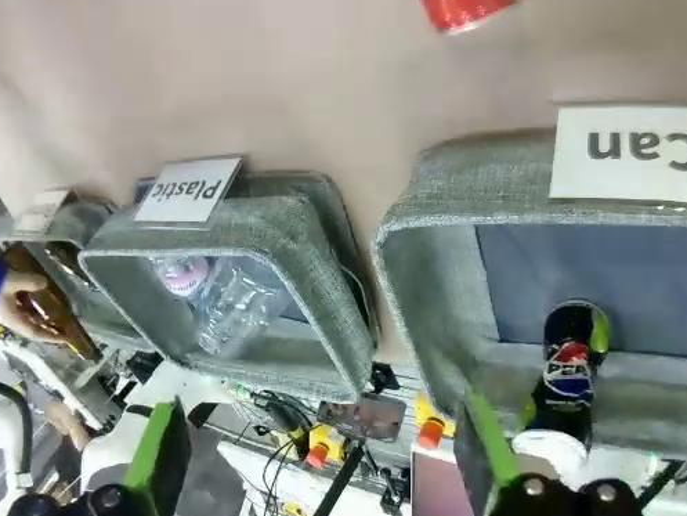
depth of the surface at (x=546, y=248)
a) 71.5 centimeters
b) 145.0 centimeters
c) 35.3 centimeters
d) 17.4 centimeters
c
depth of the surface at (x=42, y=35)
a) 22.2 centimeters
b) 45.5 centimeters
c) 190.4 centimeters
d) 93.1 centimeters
b
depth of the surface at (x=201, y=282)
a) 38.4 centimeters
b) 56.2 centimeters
b
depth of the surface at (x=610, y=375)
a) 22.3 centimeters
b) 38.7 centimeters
b
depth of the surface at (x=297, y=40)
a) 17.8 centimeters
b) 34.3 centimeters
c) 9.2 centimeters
b
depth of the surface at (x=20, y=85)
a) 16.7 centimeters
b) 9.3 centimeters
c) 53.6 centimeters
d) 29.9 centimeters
c
